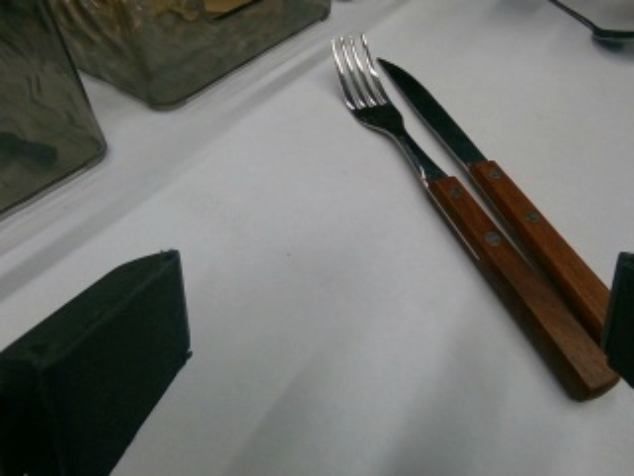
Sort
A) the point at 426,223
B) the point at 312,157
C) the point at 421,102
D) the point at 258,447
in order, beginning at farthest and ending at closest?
the point at 421,102
the point at 312,157
the point at 426,223
the point at 258,447

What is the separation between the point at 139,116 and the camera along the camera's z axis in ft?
0.692

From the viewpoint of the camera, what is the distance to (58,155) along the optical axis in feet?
0.567

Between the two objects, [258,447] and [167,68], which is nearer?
[258,447]

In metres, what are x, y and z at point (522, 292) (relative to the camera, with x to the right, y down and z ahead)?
(0.070, 0.018, 0.140)

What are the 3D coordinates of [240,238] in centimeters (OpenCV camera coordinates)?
(-2.8, 0.0, 16.5)

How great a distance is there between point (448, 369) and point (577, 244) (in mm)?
84

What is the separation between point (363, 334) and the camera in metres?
0.141

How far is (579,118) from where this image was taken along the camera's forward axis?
0.227 m

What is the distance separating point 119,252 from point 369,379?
9.9 cm

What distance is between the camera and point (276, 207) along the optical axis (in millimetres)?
176

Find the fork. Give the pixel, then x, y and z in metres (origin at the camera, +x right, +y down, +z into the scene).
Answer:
[413,149], at (0.045, -0.041, 0.196)

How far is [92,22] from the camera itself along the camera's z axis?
0.197 m

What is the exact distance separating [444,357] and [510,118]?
15.0 centimetres

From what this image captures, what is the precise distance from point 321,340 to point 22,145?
0.126 meters

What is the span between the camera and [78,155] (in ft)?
0.591

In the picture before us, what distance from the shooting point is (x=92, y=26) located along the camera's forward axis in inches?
7.85

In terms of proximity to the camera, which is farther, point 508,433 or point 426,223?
point 426,223
